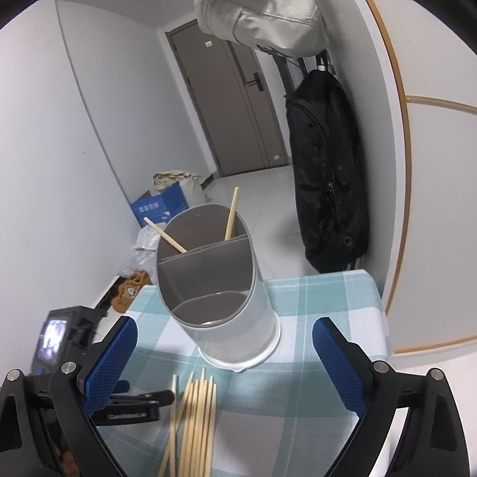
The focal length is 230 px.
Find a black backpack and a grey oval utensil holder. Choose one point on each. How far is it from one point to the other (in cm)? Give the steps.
Black backpack: pixel (326, 151), depth ≈ 33.4 cm
Grey oval utensil holder: pixel (245, 330), depth ≈ 21.8 cm
Difference across the image ≈ 29.6 cm
Depth difference = 33.4 - 21.8 = 11.6 cm
Total distance = sqrt(difference across the image^2 + depth difference^2) = sqrt(29.6^2 + 11.6^2) = 31.8 cm
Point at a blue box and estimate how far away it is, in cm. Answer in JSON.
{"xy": [161, 207], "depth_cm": 134.9}
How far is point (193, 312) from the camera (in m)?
0.228
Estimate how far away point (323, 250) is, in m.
0.465
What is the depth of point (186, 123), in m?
2.111
